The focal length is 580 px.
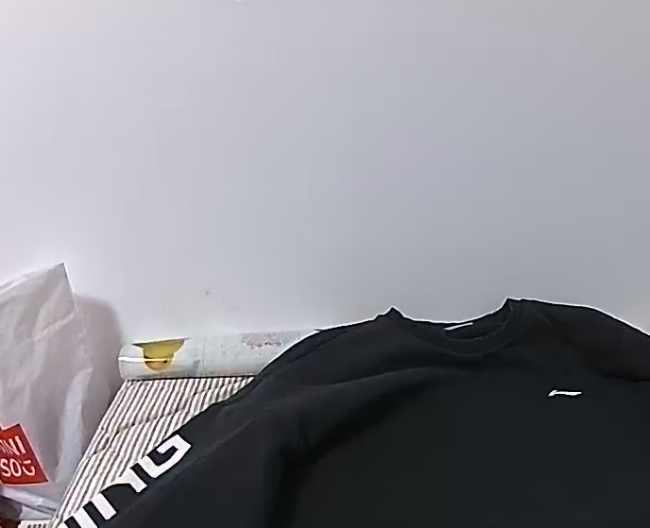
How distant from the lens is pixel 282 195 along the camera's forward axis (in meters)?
0.703

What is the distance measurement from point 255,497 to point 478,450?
216mm

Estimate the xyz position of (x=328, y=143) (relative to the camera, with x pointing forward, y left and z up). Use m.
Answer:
(0.682, 0.000, 0.143)

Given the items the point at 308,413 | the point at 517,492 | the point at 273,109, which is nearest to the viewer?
the point at 517,492

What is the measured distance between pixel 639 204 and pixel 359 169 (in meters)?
0.356

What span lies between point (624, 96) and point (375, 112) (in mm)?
302

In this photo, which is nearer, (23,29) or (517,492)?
(517,492)

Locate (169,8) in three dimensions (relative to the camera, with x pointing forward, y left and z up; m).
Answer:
(0.638, 0.191, 0.312)

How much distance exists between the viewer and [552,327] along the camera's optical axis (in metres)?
0.680

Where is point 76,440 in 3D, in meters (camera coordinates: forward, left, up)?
(0.693, 0.331, -0.205)

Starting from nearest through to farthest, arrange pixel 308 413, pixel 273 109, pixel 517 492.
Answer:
pixel 517 492 < pixel 308 413 < pixel 273 109

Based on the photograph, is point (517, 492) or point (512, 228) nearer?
point (517, 492)

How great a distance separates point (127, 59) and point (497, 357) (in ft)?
1.896

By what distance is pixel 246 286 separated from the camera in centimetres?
74.0

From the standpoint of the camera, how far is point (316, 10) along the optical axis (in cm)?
63.7

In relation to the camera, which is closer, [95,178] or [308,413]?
[308,413]

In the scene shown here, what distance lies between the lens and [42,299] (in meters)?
0.678

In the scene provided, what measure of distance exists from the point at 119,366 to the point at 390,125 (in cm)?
45.0

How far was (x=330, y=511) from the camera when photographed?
1.463 ft

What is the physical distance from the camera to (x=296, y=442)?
0.517 m

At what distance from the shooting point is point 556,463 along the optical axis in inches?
19.34

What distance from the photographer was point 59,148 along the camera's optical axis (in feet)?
2.259

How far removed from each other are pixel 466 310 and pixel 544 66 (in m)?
0.327
